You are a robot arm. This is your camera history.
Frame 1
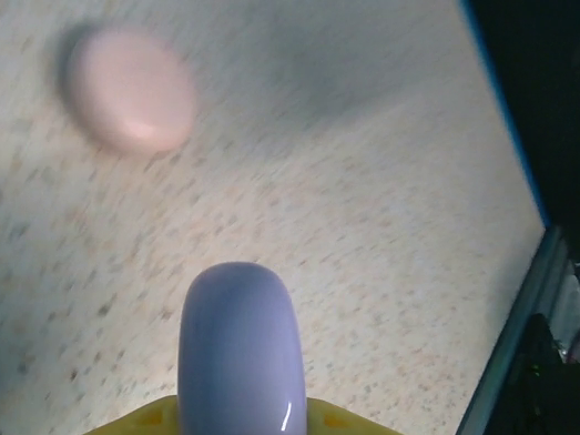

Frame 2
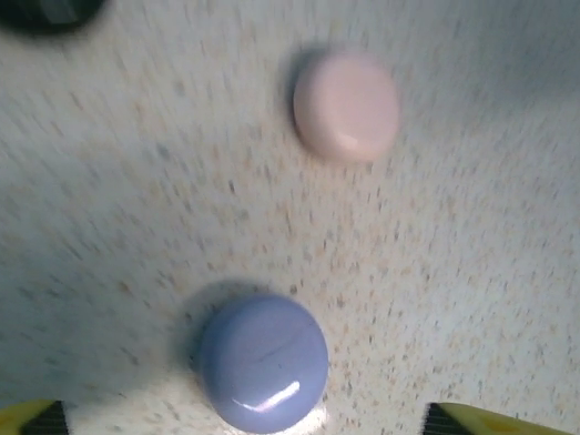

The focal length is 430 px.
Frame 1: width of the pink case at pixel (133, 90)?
Something like 4.7 cm.
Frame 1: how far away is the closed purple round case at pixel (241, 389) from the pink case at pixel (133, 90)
approx 12.4 cm
